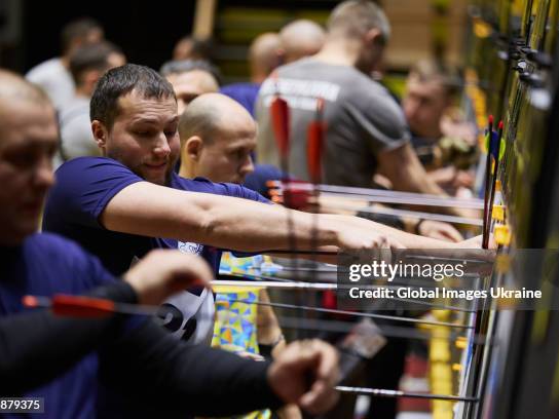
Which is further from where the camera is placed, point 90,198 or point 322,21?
point 322,21

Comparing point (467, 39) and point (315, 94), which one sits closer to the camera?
point (315, 94)

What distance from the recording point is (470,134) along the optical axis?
42.8 ft

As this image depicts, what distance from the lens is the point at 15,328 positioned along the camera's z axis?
3413 millimetres

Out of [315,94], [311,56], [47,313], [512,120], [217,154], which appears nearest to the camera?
[47,313]

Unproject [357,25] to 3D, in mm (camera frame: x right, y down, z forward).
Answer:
(362, -861, 10044)

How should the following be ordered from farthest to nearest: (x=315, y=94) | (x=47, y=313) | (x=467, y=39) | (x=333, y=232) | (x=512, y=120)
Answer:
(x=467, y=39) → (x=315, y=94) → (x=512, y=120) → (x=333, y=232) → (x=47, y=313)

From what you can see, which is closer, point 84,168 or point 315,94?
point 84,168

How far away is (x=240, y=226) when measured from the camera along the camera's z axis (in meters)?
5.07

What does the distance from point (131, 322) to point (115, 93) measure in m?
1.77

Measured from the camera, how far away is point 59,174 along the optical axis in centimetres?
537

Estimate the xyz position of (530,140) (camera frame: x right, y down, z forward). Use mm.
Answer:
(505, -139, 4326)

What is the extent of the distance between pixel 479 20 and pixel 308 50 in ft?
4.49

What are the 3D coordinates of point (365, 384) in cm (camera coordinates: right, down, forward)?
(36, 73, 897)

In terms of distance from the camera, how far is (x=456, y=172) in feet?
37.3

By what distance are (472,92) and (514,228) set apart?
9.30m

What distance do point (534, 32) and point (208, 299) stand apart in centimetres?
110

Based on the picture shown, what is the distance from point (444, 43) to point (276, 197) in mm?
13501

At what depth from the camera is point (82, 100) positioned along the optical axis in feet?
39.6

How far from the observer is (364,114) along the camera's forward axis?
9411mm

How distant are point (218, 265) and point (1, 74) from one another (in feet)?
8.75

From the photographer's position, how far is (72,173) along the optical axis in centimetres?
524

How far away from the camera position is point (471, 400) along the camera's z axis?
4.71 metres
